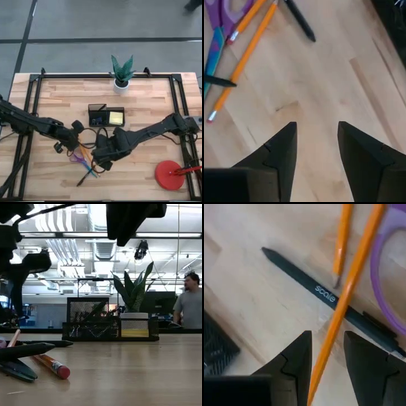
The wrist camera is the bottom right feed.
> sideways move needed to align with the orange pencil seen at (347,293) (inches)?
right 0.6
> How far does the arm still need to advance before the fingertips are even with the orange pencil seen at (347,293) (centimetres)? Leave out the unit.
3.0
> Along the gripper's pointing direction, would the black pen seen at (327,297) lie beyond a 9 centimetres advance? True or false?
False
